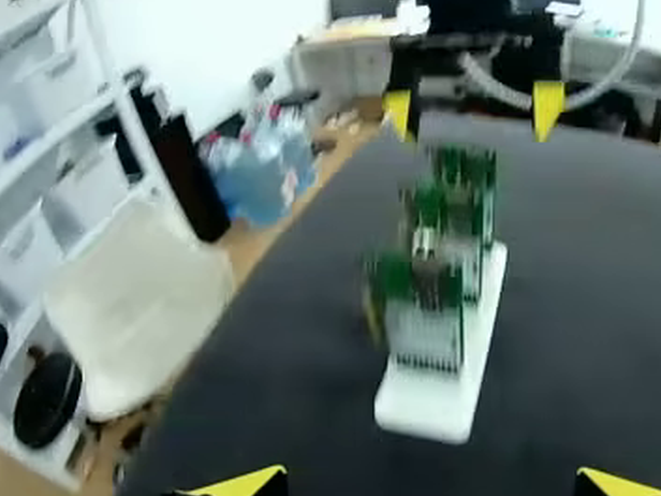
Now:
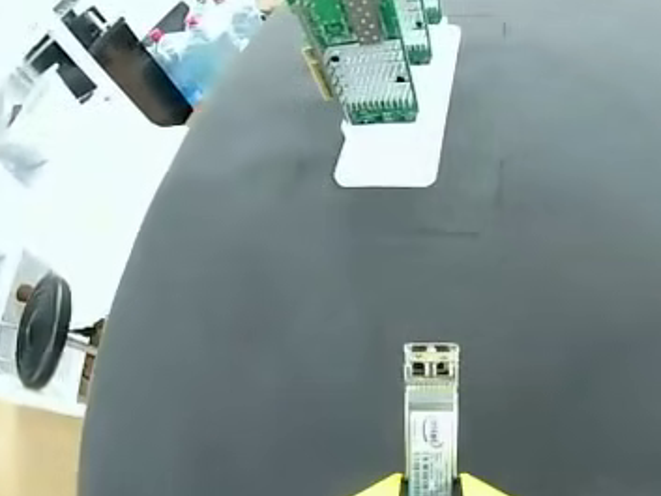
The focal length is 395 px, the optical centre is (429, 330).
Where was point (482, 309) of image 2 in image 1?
out of view
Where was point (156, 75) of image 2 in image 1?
[203, 180]
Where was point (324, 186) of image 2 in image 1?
[363, 423]
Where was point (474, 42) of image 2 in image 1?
[519, 273]
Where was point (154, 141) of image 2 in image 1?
[192, 260]
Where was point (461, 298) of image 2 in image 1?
out of view
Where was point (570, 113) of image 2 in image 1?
[599, 369]
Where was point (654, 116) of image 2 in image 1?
out of view
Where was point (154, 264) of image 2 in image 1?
[187, 441]
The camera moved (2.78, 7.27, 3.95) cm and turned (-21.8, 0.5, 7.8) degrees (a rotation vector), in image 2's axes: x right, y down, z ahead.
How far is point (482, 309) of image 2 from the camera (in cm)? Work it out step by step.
Match in image 1: out of view, so can't triangulate
Estimated depth ≈ 24.4 cm
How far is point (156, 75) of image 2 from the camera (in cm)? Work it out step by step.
Match in image 1: (203, 180)
Lens distortion: too large to triangulate
Estimated depth ≈ 122.6 cm
